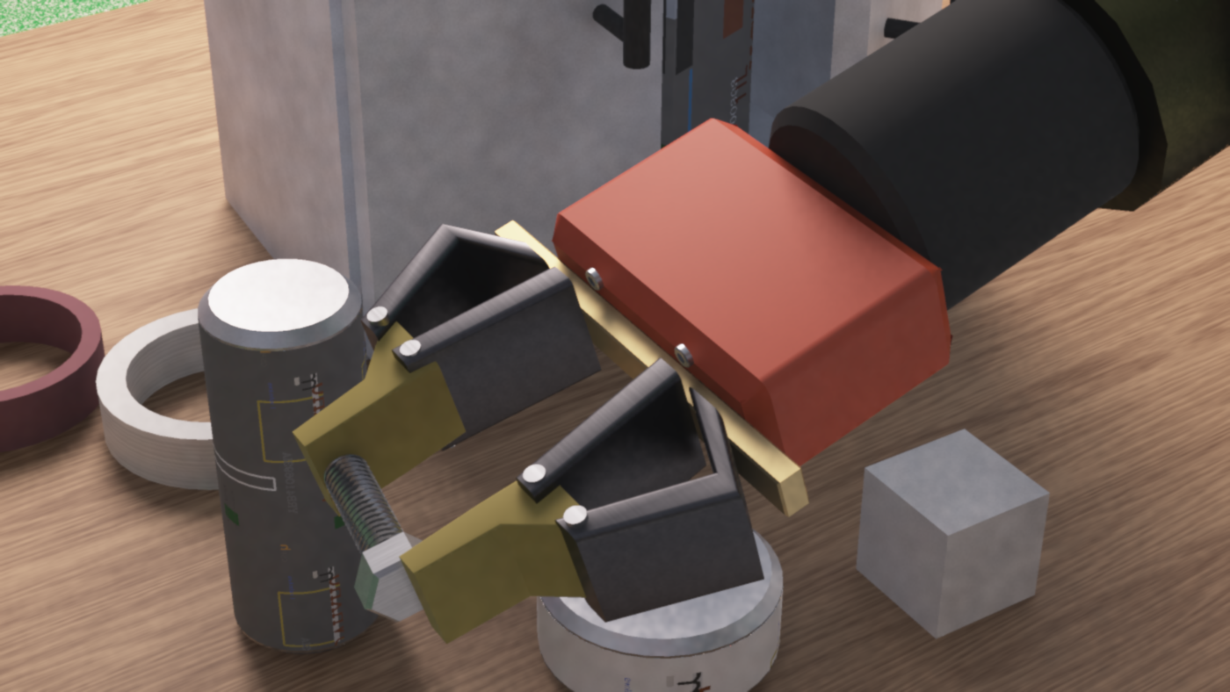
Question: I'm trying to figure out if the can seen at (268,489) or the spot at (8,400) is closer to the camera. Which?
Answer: the can seen at (268,489)

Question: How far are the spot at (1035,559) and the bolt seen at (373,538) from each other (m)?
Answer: 0.385 m

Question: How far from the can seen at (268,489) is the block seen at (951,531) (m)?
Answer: 0.232 m

